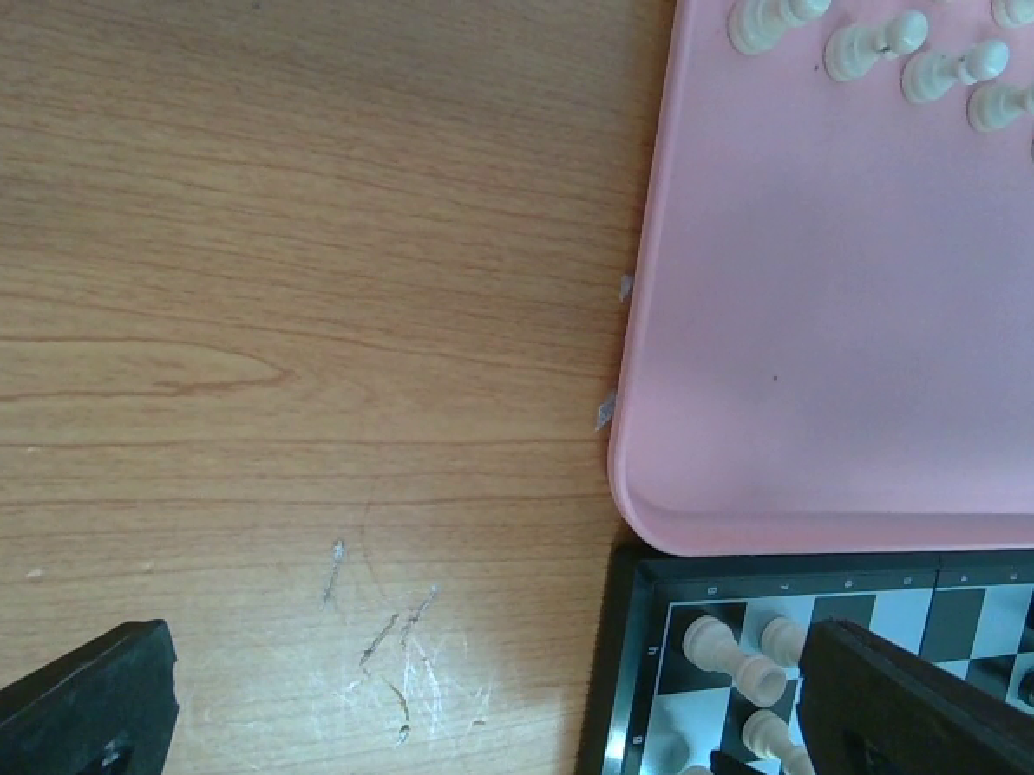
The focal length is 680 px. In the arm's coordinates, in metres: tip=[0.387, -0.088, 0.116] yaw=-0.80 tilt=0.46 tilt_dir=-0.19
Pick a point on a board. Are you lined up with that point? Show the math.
Board: at (949, 607)
Where the gripper would land: (347, 483)
Offset right in the picture ≈ 0.237 m
Offset up in the picture ≈ -0.074 m
Picture right, in the arm's axes = (cos(yaw), sin(yaw)) = (cos(-0.80), sin(-0.80)) = (0.697, -0.717)
Picture up, in the arm's axes = (-sin(yaw), cos(yaw)) = (0.717, 0.697)
Move = offset right · picture right + offset up · picture up = 0.237 · (0.697, -0.717) + (-0.074) · (0.717, 0.697) = (0.112, -0.222) m
New position = tip + move = (0.387, -0.088) + (0.112, -0.222) = (0.499, -0.310) m
Length of the move = √(0.112² + (-0.222)²) = 0.249 m
Lined up (within 0.02 m)? 0.249 ≥ 0.02, so no
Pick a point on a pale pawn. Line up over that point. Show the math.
Pale pawn: at (857, 47)
Where the gripper would land: (347, 483)
Offset right in the picture ≈ 0.160 m
Offset up in the picture ≈ 0.128 m
Picture right, in the arm's axes = (cos(yaw), sin(yaw)) = (cos(-0.80), sin(-0.80)) = (0.697, -0.717)
Picture up, in the arm's axes = (-sin(yaw), cos(yaw)) = (0.717, 0.697)
Move = offset right · picture right + offset up · picture up = 0.160 · (0.697, -0.717) + 0.128 · (0.717, 0.697) = (0.203, -0.026) m
New position = tip + move = (0.387, -0.088) + (0.203, -0.026) = (0.590, -0.114) m
Length of the move = √(0.203² + (-0.026)²) = 0.205 m
Lined up before the move (within 0.02 m)? 0.205 ≥ 0.02, so no
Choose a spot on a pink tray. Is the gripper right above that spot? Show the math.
Pink tray: at (833, 371)
Where the gripper would land: (347, 483)
Offset right in the picture ≈ 0.175 m
Offset up in the picture ≈ 0.024 m
Picture right, in the arm's axes = (cos(yaw), sin(yaw)) = (cos(-0.80), sin(-0.80)) = (0.697, -0.717)
Picture up, in the arm's axes = (-sin(yaw), cos(yaw)) = (0.717, 0.697)
Move = offset right · picture right + offset up · picture up = 0.175 · (0.697, -0.717) + 0.024 · (0.717, 0.697) = (0.139, -0.109) m
New position = tip + move = (0.387, -0.088) + (0.139, -0.109) = (0.526, -0.197) m
Length of the move = √(0.139² + (-0.109)²) = 0.177 m
Lined up (within 0.02 m)? 0.177 ≥ 0.02, so no
